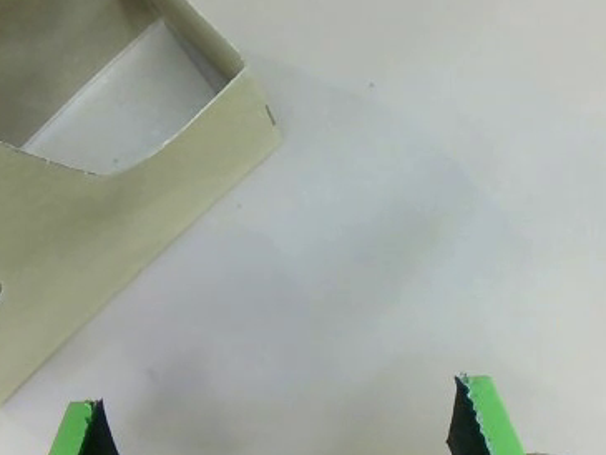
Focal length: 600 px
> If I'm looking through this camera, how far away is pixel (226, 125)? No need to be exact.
187 millimeters
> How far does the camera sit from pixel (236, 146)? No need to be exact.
209 millimeters
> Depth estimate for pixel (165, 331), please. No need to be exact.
244 millimeters
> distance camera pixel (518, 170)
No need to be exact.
237 millimeters
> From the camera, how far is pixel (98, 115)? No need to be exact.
257 millimeters
